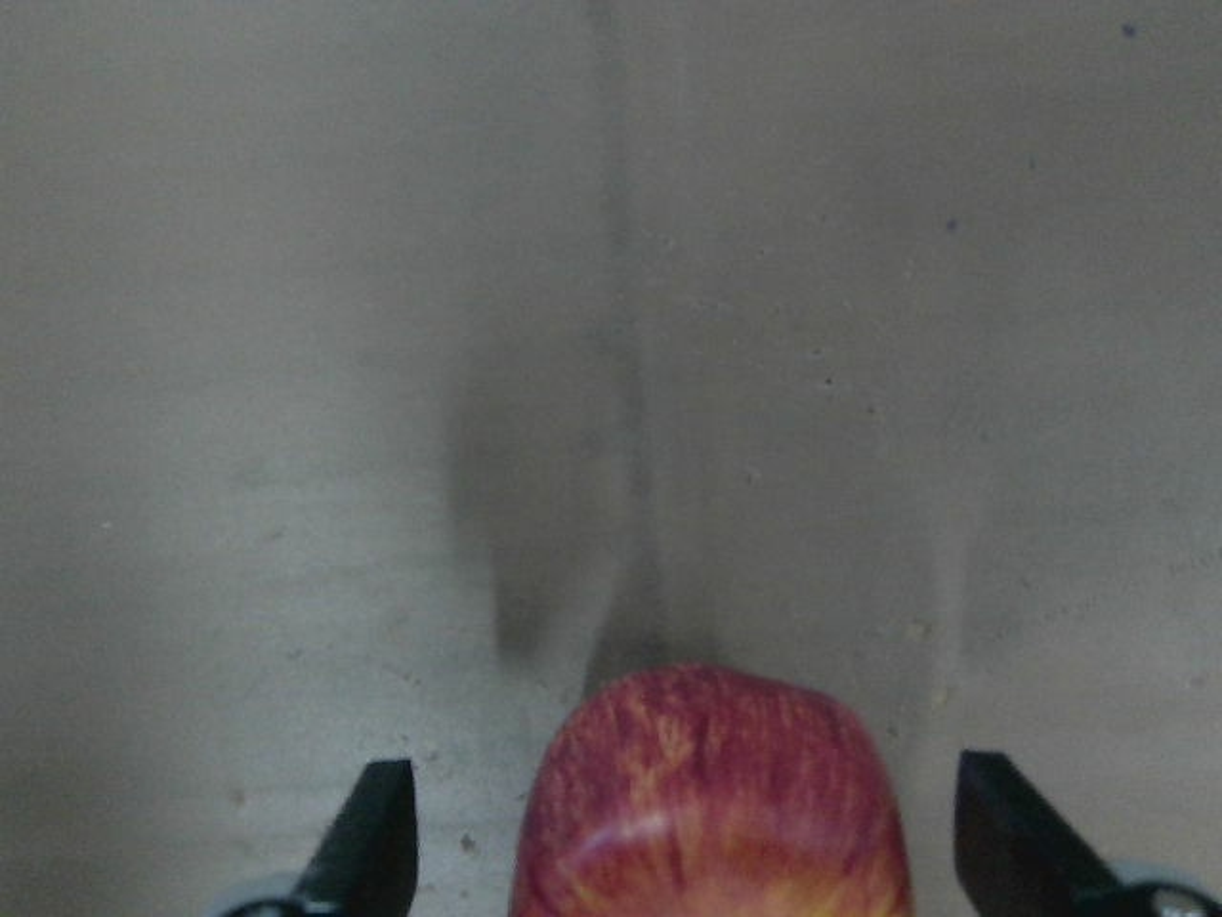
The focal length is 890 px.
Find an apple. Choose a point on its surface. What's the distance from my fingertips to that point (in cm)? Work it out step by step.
Where the fingertips would meet: at (680, 778), depth ≈ 16.0 cm
Apple: at (701, 791), depth ≈ 11.6 cm
Ahead = object depth - fingertip depth = 11.6 - 16.0 = -4.4 cm
Right of the fingertips ≈ 0.0 cm
Down from the fingertips ≈ -1.4 cm
Straight-line distance = √(ahead² + right² + down²) = √((-4.4)² + 0.0² + (-1.4)²) = 4.6 cm
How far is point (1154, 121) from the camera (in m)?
0.164
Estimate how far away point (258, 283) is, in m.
0.170
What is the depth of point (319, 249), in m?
0.170
